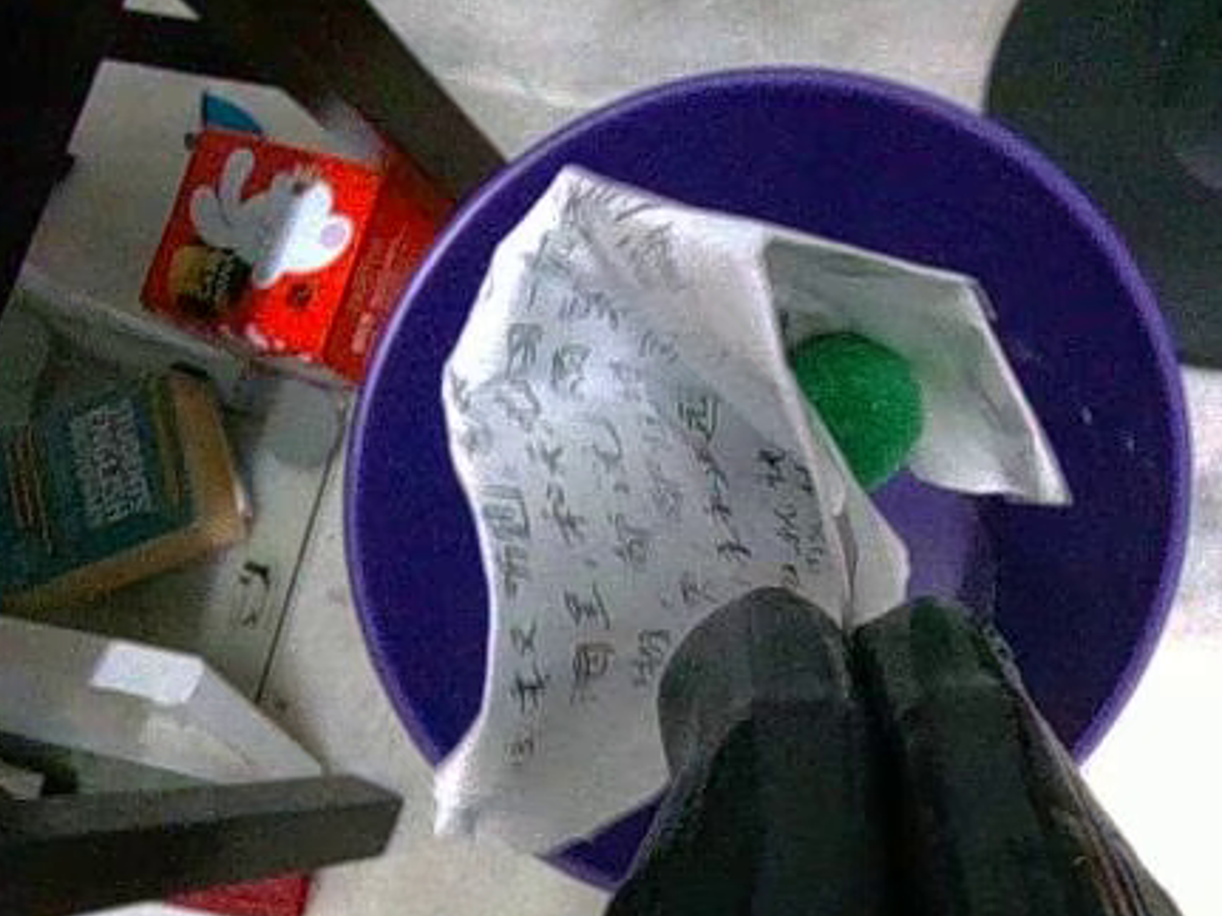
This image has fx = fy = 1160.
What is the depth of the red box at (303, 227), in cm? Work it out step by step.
Physical size ≈ 11.4 cm
Opposite edges: (258, 354), (329, 156)
Size in pixels = sqrt((329 - 258)^2 + (354 - 156)^2) = 210 px
Distance from the camera = focal length * physical size / size in pixels = 1160 * 11.4 / 210 = 63.0 cm
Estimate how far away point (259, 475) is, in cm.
73.9
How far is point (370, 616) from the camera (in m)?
0.389
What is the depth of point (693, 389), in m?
0.139
